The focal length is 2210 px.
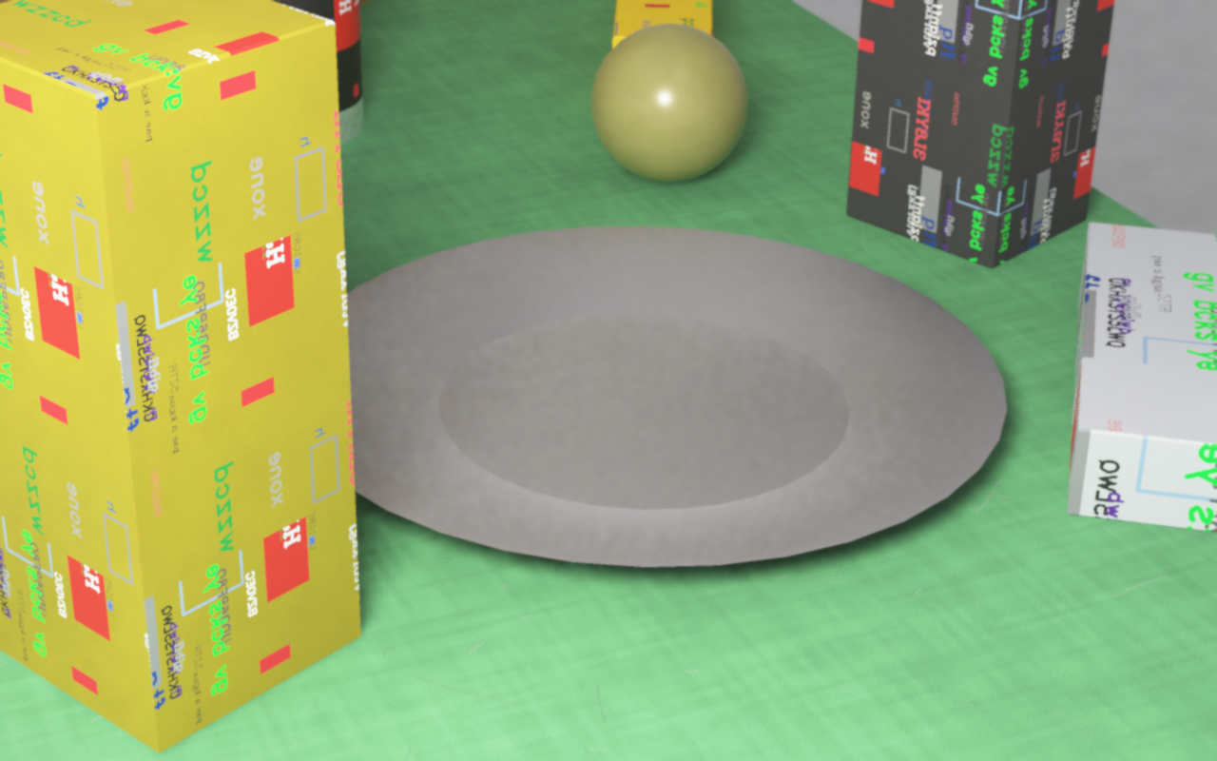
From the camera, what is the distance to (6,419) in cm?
58.4

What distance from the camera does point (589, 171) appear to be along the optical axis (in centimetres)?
95.6

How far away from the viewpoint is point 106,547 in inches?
22.52

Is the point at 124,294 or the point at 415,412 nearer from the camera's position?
the point at 124,294

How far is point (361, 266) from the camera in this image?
34.12 inches

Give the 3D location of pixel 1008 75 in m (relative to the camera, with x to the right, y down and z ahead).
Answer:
(0.152, -0.116, 0.838)

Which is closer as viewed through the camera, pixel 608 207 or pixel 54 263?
pixel 54 263

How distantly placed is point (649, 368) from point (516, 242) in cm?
9.6

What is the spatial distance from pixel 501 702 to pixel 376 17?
59.2 centimetres

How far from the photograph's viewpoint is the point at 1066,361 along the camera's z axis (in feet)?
2.642

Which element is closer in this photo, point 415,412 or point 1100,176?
point 415,412

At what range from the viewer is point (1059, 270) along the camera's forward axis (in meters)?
0.875

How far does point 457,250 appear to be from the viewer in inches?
33.19

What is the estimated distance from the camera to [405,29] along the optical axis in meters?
1.116

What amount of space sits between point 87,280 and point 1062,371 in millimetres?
394

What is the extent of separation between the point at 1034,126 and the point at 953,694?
310 millimetres

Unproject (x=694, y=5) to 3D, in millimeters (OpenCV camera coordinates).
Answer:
(40, -175, 1028)
